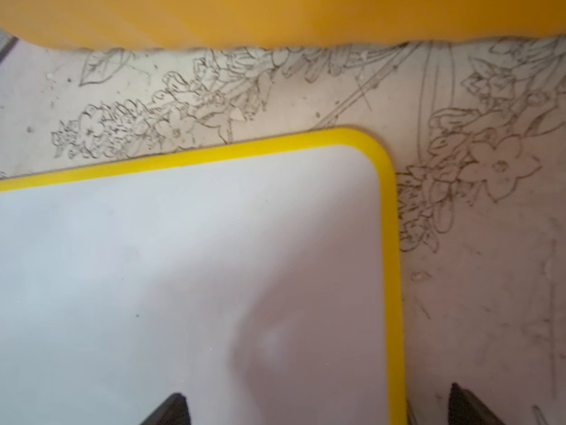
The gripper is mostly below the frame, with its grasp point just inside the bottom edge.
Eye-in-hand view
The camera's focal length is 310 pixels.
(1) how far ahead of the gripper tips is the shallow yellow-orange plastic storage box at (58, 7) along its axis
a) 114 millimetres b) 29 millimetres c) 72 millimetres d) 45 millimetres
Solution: c)
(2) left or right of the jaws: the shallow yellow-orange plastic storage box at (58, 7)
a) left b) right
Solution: a)
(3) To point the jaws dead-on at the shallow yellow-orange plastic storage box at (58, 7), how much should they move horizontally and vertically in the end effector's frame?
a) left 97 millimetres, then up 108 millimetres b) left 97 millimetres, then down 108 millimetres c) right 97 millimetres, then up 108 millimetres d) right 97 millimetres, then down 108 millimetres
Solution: a)
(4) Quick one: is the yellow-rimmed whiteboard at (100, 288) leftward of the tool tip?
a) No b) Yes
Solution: b)
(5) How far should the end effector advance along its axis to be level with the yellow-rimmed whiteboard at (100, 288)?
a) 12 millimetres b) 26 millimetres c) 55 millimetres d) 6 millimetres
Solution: c)
